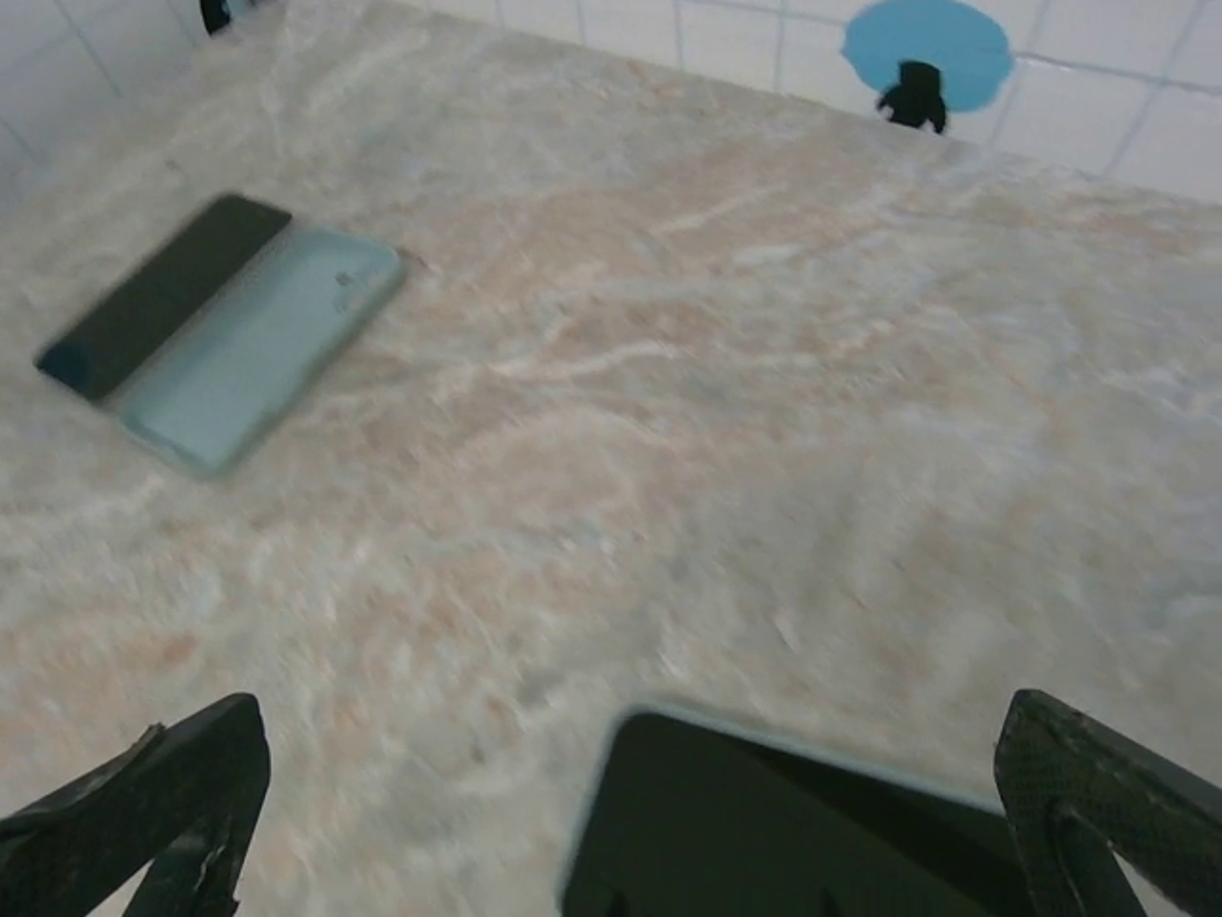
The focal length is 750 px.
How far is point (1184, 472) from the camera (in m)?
0.28
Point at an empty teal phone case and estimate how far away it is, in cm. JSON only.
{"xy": [268, 346], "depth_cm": 38.0}
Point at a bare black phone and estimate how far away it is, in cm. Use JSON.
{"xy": [161, 297], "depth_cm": 40.0}
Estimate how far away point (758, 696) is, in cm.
25.4
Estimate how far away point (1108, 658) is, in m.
0.25
